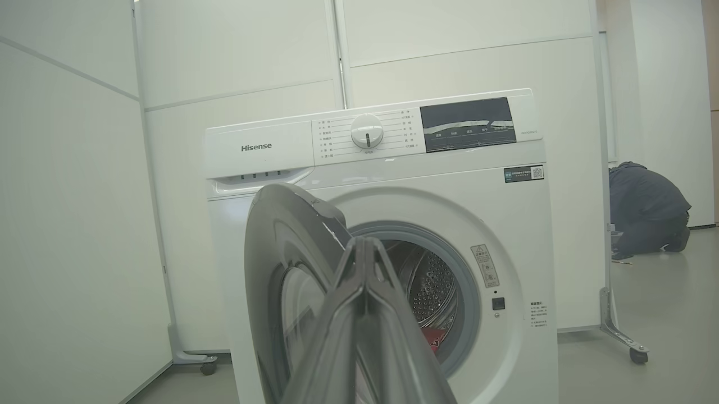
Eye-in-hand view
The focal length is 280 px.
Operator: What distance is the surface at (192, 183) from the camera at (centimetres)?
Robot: 114.8 centimetres.
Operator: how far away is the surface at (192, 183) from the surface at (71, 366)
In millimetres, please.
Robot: 719 millimetres.
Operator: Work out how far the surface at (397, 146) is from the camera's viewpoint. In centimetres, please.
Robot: 46.3 centimetres.
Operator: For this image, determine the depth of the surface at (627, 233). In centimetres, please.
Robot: 207.1 centimetres.
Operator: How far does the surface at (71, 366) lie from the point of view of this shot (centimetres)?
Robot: 76.2 centimetres.
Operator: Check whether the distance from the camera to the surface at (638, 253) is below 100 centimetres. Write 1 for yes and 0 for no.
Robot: 0
